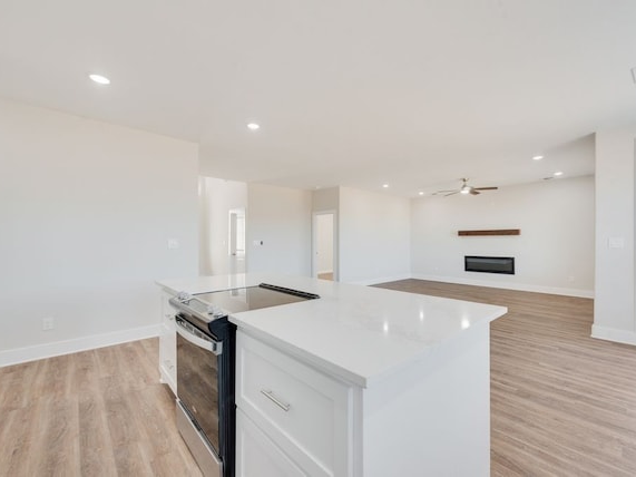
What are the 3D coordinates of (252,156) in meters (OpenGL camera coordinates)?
(-1.01, 1.27, -4.67)

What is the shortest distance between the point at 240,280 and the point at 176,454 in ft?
3.82

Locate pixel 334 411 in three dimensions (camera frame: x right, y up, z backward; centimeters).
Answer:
(5, -50, -86)

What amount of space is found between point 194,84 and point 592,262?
754cm

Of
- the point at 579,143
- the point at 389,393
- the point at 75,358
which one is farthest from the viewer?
the point at 579,143

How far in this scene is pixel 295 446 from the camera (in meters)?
0.99

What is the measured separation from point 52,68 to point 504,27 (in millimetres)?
3167

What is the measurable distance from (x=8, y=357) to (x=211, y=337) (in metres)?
2.97

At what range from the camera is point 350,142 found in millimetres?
3957

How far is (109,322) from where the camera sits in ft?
11.2

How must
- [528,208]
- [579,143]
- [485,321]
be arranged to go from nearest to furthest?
[485,321]
[579,143]
[528,208]

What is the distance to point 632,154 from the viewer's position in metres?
3.29

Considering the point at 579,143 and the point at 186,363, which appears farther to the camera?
the point at 579,143

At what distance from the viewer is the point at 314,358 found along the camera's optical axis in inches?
34.7

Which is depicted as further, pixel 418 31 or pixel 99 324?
pixel 99 324

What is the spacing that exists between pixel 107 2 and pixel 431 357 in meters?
2.38

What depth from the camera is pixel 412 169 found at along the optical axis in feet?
17.9

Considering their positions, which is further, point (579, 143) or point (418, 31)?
point (579, 143)

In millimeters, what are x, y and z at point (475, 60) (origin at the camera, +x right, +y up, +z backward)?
(1128, 1273, -2124)

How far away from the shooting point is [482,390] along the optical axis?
134 cm

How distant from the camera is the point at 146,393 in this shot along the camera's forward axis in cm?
238

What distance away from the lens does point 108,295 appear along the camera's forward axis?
340cm

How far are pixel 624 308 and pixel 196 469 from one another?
451 centimetres
